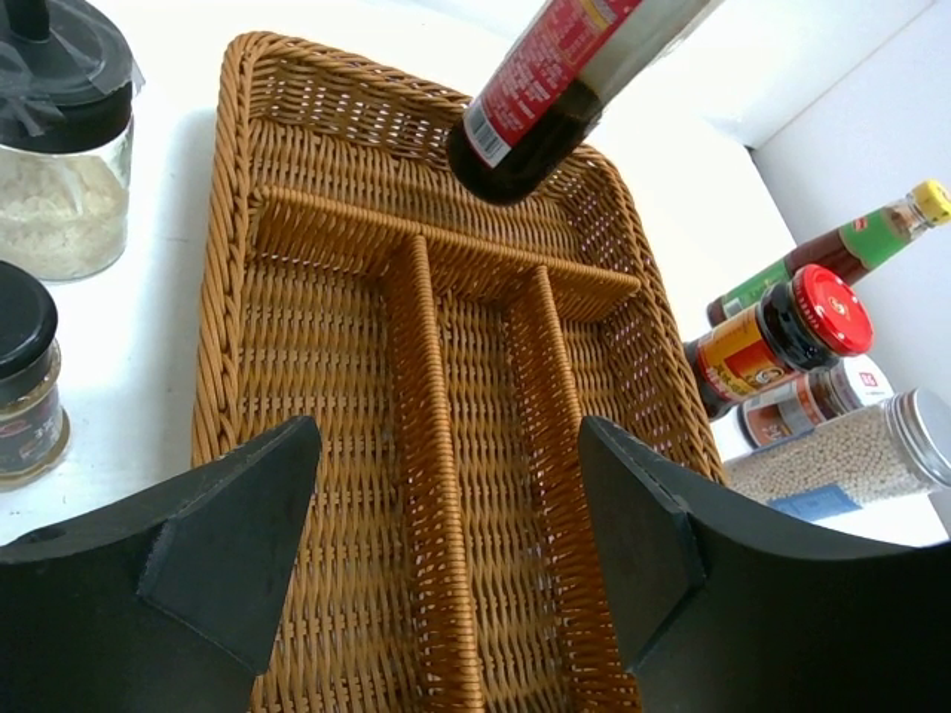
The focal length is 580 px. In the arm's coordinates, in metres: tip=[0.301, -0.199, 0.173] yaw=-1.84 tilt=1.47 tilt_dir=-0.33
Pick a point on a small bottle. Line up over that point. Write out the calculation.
Small bottle: at (810, 323)
Going straight down, the gripper lands at: (290, 558)
Error right in the picture ≈ 0.267 m
Error up in the picture ≈ 0.148 m
Picture right, in the arm's axes = (cos(yaw), sin(yaw)) = (cos(-1.84), sin(-1.84)) = (-0.266, -0.964)
Picture up, in the arm's axes = (-sin(yaw), cos(yaw)) = (0.964, -0.266)
Move = error right · picture right + error up · picture up = 0.267 · (-0.266, -0.964) + 0.148 · (0.964, -0.266) = (0.072, -0.297) m
Target = tip + move = (0.301, -0.199) + (0.072, -0.297) = (0.373, -0.496) m
Distance to move = √(0.072² + (-0.297)²) = 0.306 m
Lined up before moving (within 0.02 m)? 0.306 ≥ 0.02, so no
